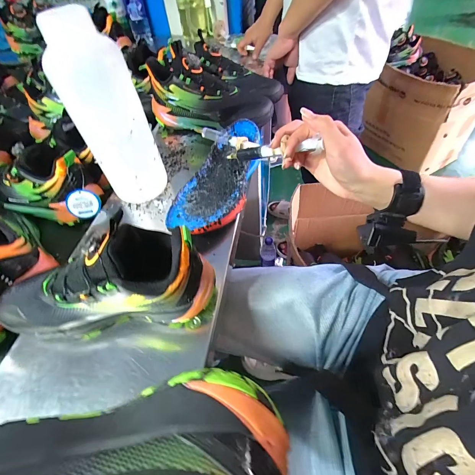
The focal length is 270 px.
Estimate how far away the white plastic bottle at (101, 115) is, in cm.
38.6
